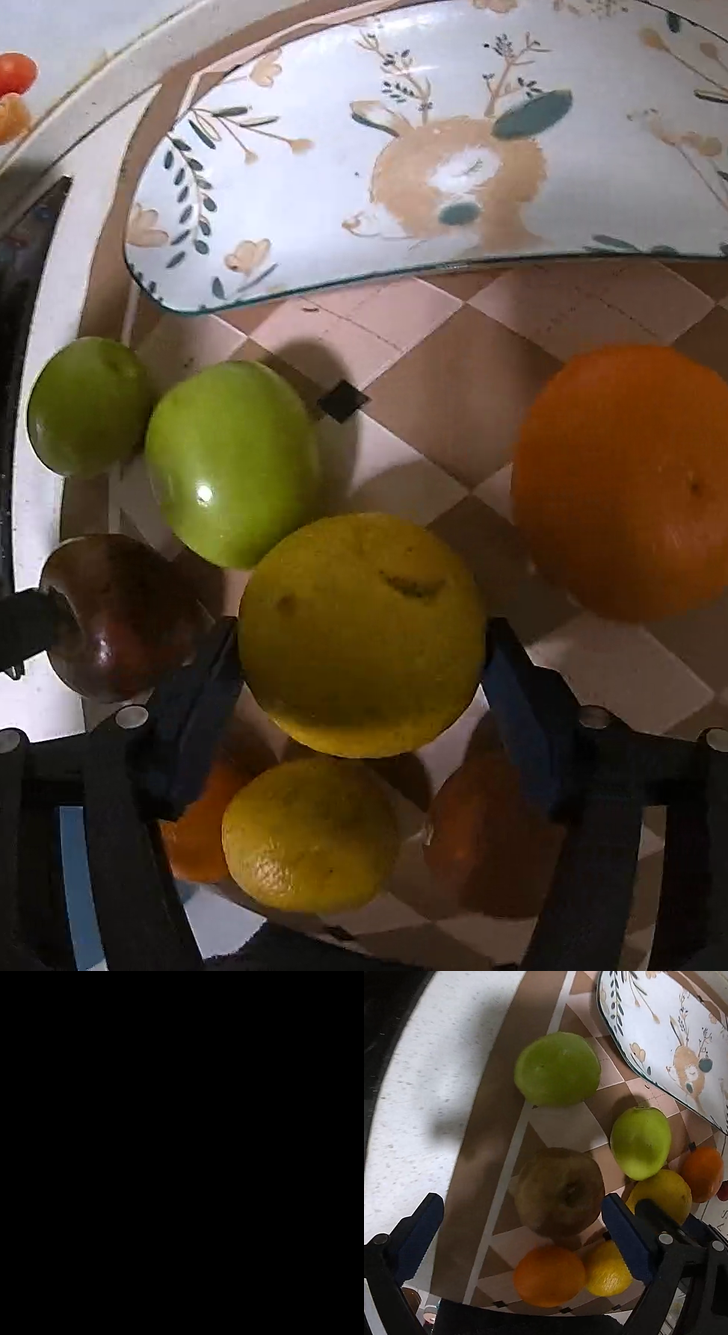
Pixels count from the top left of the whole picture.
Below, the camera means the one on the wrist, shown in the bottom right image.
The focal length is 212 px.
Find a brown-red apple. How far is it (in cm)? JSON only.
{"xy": [560, 1190], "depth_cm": 12.4}
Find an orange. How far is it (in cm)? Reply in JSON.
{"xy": [549, 1276], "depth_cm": 14.1}
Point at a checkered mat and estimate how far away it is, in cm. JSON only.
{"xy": [589, 1129], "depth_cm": 18.0}
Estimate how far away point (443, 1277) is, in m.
0.178
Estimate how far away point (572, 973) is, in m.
0.169
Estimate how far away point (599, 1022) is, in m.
0.174
